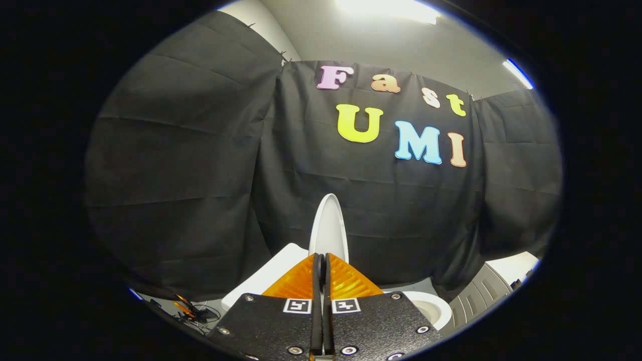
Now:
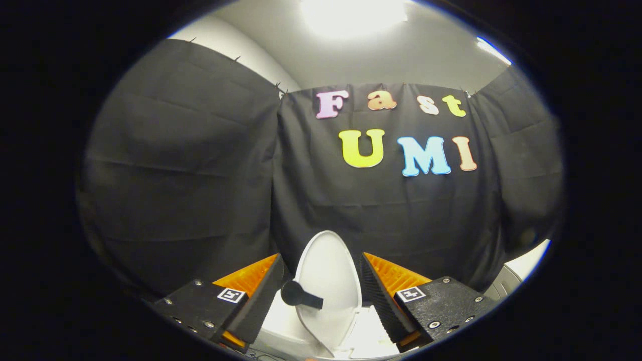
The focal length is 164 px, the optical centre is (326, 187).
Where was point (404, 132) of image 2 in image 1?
[402, 116]
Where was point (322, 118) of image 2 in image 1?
[322, 88]
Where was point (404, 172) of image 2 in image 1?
[396, 154]
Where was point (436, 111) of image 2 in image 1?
[437, 105]
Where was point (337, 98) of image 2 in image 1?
[342, 73]
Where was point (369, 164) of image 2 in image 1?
[363, 140]
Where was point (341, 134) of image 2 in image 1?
[339, 106]
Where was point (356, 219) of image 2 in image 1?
[340, 193]
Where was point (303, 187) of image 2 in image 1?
[290, 154]
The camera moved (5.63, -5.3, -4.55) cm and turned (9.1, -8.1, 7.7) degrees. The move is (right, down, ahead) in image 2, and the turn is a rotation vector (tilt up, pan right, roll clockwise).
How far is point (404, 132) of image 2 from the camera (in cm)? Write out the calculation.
Same point in image 1: (402, 116)
Lens distortion: too large to triangulate
Depth by eye ≈ 105.6 cm
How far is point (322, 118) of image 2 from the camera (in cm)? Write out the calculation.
Same point in image 1: (322, 88)
Lens distortion: too large to triangulate
Depth by eye ≈ 122.5 cm
